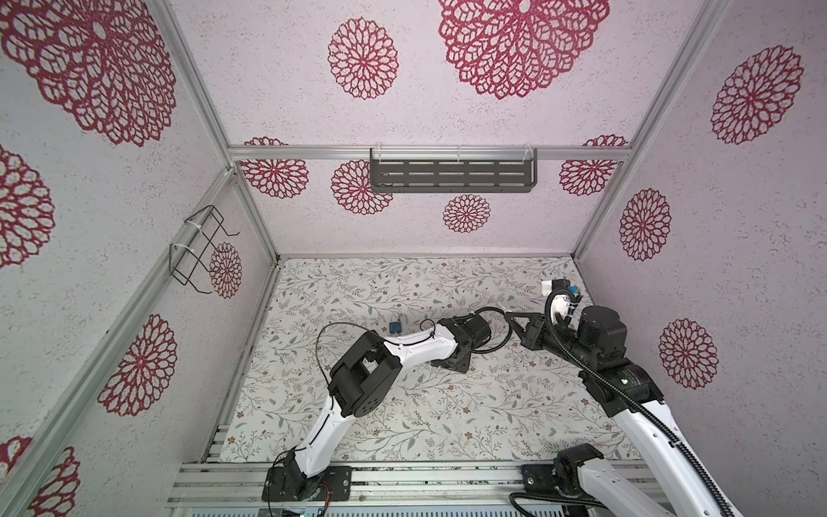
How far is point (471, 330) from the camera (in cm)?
76.5
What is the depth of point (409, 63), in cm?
78.8
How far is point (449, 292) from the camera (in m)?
1.132
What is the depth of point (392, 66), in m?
0.794
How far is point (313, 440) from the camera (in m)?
0.608
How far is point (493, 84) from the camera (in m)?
0.826
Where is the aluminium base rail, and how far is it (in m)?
(422, 485), 0.767 m
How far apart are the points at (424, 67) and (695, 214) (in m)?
0.746
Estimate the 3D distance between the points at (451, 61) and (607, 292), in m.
0.880
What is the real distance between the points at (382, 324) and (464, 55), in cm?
76.4
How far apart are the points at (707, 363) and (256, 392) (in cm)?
113.7
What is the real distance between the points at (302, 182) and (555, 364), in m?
0.969
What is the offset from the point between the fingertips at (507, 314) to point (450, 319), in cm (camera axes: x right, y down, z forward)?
-12.2, 1.4, 2.1
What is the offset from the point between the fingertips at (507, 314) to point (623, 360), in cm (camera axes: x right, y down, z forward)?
14.7, 6.4, -16.5
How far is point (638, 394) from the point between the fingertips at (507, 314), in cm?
27.7
